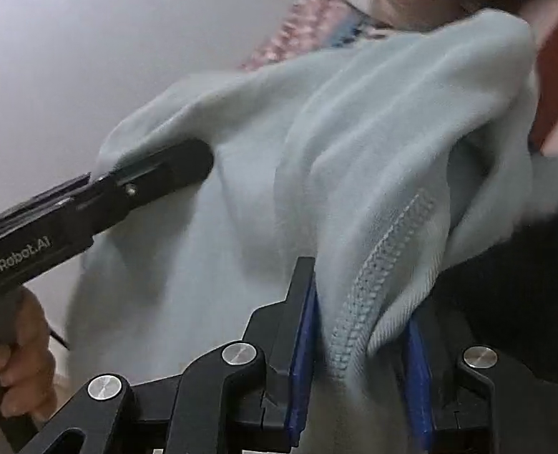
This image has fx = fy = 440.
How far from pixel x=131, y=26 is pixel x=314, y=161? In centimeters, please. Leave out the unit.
195.8
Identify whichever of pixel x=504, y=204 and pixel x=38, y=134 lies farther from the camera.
pixel x=38, y=134
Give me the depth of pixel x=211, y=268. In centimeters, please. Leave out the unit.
17.0
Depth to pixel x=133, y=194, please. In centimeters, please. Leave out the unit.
17.3
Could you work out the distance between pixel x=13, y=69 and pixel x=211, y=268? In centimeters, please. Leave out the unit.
200.4
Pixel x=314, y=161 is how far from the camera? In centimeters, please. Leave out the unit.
12.6
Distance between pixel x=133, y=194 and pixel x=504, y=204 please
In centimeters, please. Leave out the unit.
13.7
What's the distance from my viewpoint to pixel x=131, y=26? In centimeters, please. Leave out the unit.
175.1
